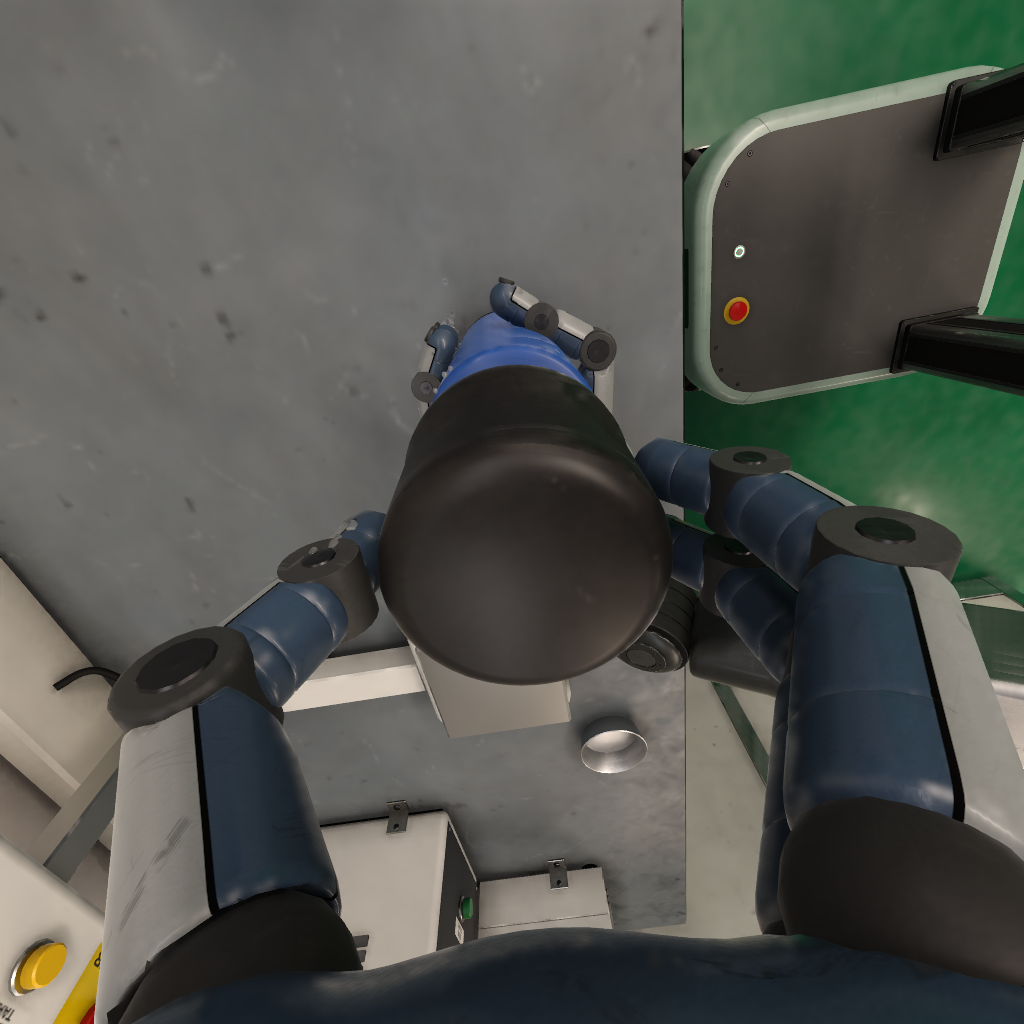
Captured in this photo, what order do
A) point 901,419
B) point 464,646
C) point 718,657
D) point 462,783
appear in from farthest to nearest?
point 901,419 → point 462,783 → point 718,657 → point 464,646

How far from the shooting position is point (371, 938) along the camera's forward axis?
52.7 cm

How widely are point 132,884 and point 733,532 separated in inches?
4.11

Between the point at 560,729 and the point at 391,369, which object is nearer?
the point at 391,369

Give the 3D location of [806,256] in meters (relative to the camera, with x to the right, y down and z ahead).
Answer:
(0.530, -0.460, 0.815)

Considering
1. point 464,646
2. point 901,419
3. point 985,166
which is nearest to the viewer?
point 464,646

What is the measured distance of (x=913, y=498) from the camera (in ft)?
4.43

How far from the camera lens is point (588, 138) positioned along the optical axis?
0.30 meters

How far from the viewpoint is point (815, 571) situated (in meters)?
0.07

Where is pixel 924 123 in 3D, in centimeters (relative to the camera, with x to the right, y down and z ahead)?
(66.5, -62.7, 73.1)

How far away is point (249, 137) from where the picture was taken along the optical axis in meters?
0.30

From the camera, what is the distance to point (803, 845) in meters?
0.04

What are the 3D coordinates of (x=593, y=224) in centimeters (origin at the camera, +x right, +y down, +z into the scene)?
(5.8, -20.5, 32.4)

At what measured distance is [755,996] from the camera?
27 mm

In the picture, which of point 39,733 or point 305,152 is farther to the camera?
point 39,733

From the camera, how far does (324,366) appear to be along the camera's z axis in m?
0.36

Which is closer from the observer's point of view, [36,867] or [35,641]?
[36,867]

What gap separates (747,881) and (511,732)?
29.82 inches

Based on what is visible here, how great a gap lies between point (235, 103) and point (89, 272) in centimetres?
16.2

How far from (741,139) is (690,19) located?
34.7 cm

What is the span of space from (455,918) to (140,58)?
88.1cm

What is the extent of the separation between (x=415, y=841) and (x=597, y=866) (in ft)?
1.07

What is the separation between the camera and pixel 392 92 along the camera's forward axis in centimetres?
28.8
